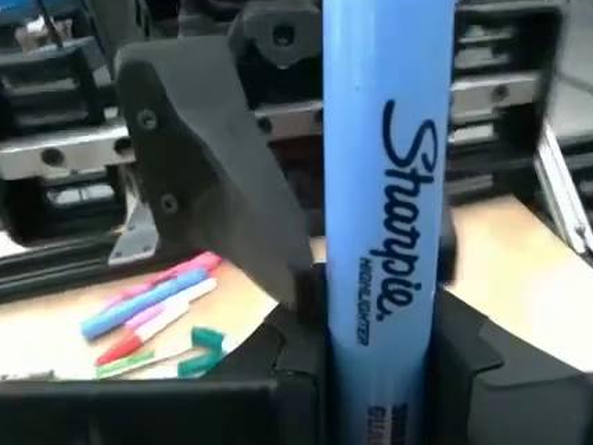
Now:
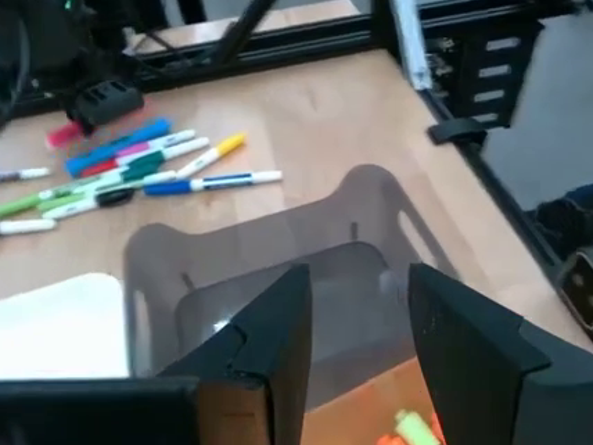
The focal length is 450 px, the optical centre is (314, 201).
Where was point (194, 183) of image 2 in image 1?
hidden
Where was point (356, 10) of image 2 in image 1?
hidden
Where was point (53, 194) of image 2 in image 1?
hidden
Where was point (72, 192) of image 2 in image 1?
hidden
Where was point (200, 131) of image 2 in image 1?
hidden
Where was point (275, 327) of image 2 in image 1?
on the gripper
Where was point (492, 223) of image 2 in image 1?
out of view
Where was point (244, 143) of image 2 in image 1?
hidden
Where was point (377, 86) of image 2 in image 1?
[517, 247]
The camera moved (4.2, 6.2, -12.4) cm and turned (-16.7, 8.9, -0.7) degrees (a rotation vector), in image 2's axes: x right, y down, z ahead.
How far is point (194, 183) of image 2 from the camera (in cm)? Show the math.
Match in image 1: hidden, so can't triangulate
Estimated depth ≈ 44.3 cm
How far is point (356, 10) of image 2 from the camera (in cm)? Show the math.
Match in image 1: hidden, so can't triangulate
Estimated depth ≈ 67.7 cm
